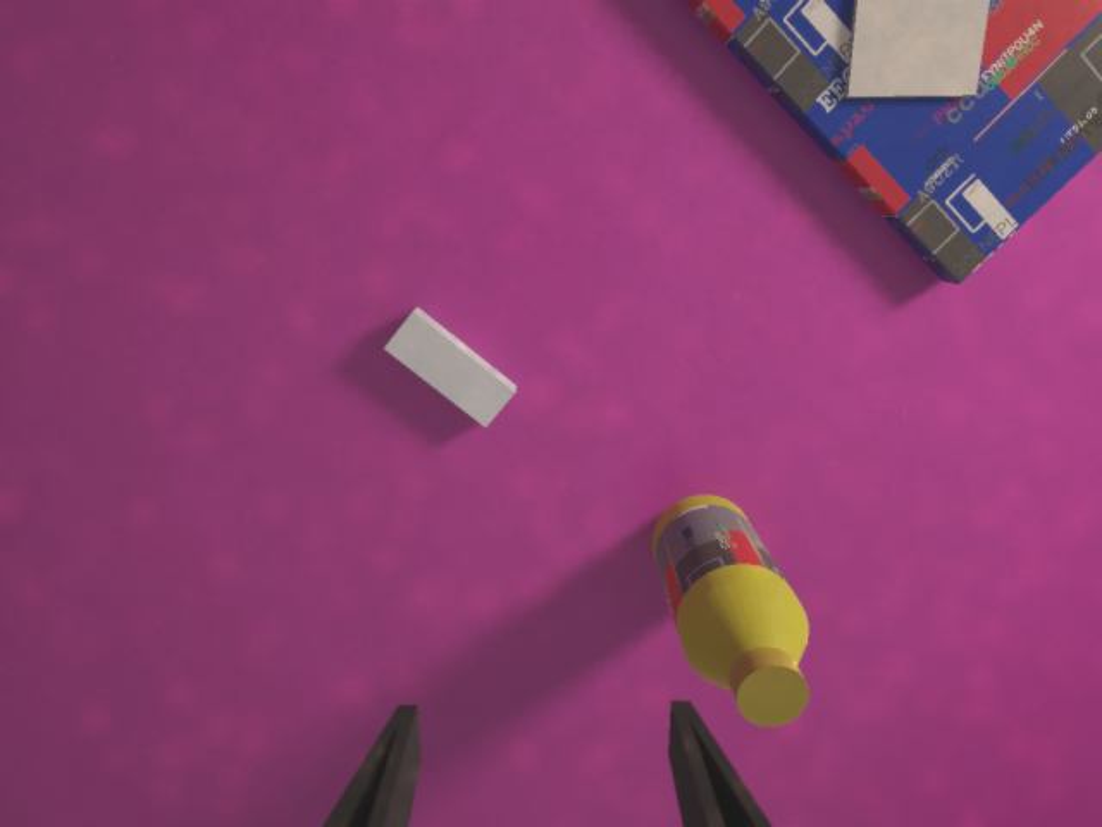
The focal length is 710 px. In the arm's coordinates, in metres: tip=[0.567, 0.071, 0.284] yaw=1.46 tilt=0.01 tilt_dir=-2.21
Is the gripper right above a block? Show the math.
Block: pixel (450, 367)
Where the gripper would land: (546, 347)
Offset right in the image ≈ -0.052 m
Offset up in the image ≈ -0.008 m
Image right, in the arm's axes = (cos(yaw), sin(yaw)) = (cos(1.46), sin(1.46)) = (0.111, 0.994)
Image up, in the arm's axes = (-sin(yaw), cos(yaw)) = (-0.994, 0.111)
Move = offset right × image right + offset up × image up = -0.052 × (0.111, 0.994) + (-0.008) × (-0.994, 0.111) = (0.002, -0.053) m
Goal = tip + move = (0.567, 0.071) + (0.002, -0.053) = (0.569, 0.018) m
Distance to move = √(0.002² + (-0.053)²) = 0.053 m
Lined up (within 0.02 m)? 0.053 ≥ 0.02, so no
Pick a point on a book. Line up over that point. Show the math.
Book: pixel (937, 145)
Where the gripper would land: (546, 347)
Offset right in the image ≈ 0.194 m
Offset up in the image ≈ 0.103 m
Image right, in the arm's axes = (cos(yaw), sin(yaw)) = (cos(1.46), sin(1.46)) = (0.111, 0.994)
Image up, in the arm's axes = (-sin(yaw), cos(yaw)) = (-0.994, 0.111)
Move = offset right × image right + offset up × image up = 0.194 × (0.111, 0.994) + 0.103 × (-0.994, 0.111) = (-0.081, 0.204) m
Goal = tip + move = (0.567, 0.071) + (-0.081, 0.204) = (0.486, 0.275) m
Distance to move = √((-0.081)² + 0.204²) = 0.219 m
Lined up already (within 0.02 m)? 0.219 ≥ 0.02, so no
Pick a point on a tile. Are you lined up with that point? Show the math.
Tile: pixel (915, 47)
Where the gripper would land: (546, 347)
Offset right in the image ≈ 0.175 m
Offset up in the image ≈ 0.146 m
Image right, in the arm's axes = (cos(yaw), sin(yaw)) = (cos(1.46), sin(1.46)) = (0.111, 0.994)
Image up, in the arm's axes = (-sin(yaw), cos(yaw)) = (-0.994, 0.111)
Move = offset right × image right + offset up × image up = 0.175 × (0.111, 0.994) + 0.146 × (-0.994, 0.111) = (-0.126, 0.190) m
Goal = tip + move = (0.567, 0.071) + (-0.126, 0.190) = (0.441, 0.261) m
Distance to move = √((-0.126)² + 0.190²) = 0.228 m
Lined up (within 0.02 m)? 0.228 ≥ 0.02, so no
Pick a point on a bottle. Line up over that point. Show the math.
Bottle: pixel (732, 607)
Where the gripper would land: (546, 347)
Offset right in the image ≈ 0.082 m
Offset up in the image ≈ -0.098 m
Image right, in the arm's axes = (cos(yaw), sin(yaw)) = (cos(1.46), sin(1.46)) = (0.111, 0.994)
Image up, in the arm's axes = (-sin(yaw), cos(yaw)) = (-0.994, 0.111)
Move = offset right × image right + offset up × image up = 0.082 × (0.111, 0.994) + (-0.098) × (-0.994, 0.111) = (0.107, 0.071) m
Goal = tip + move = (0.567, 0.071) + (0.107, 0.071) = (0.674, 0.142) m
Distance to move = √(0.107² + 0.071²) = 0.128 m
Lined up already (within 0.02 m)? 0.128 ≥ 0.02, so no
